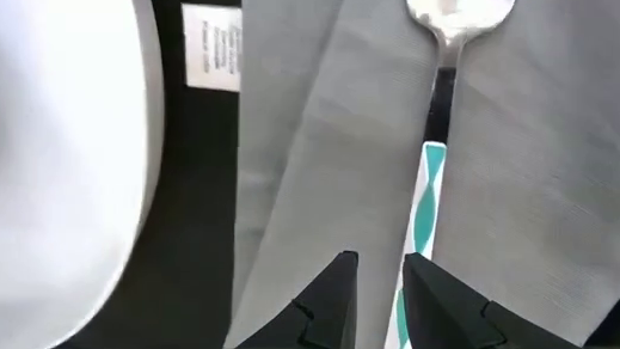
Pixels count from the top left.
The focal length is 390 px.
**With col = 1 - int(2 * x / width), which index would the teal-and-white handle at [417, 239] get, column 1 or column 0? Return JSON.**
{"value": "column 0"}

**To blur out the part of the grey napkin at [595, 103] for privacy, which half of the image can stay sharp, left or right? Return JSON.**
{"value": "left"}

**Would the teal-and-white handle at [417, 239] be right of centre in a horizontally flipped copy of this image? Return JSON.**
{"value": "no"}

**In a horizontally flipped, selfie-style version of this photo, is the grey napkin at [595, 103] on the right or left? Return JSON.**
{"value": "left"}

